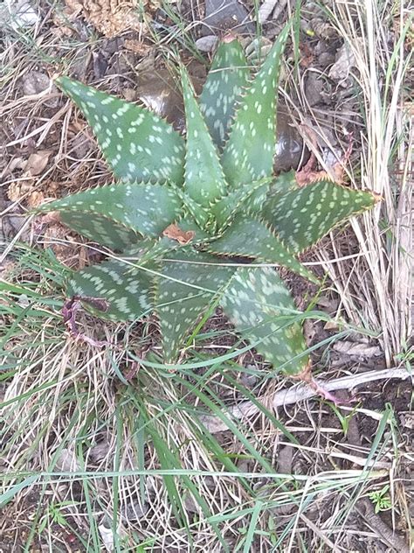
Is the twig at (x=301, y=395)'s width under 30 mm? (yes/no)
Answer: yes
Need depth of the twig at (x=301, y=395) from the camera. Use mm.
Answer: 1060 mm
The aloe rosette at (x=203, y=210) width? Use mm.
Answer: 353 mm
